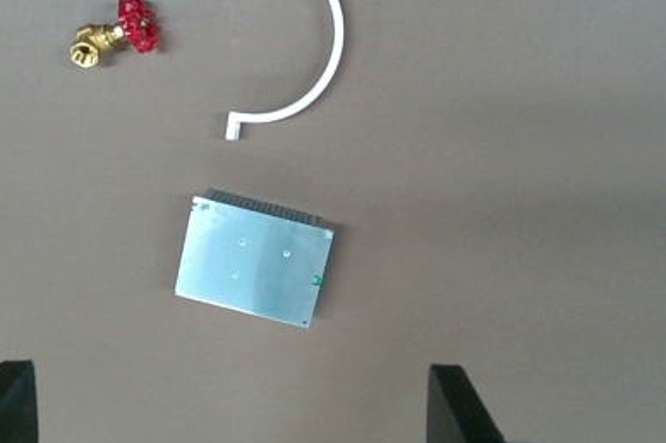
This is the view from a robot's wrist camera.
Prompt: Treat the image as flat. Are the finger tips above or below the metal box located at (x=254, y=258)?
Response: below

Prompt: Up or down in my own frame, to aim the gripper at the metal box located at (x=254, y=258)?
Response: down

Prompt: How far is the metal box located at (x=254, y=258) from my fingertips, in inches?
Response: 17.6 in

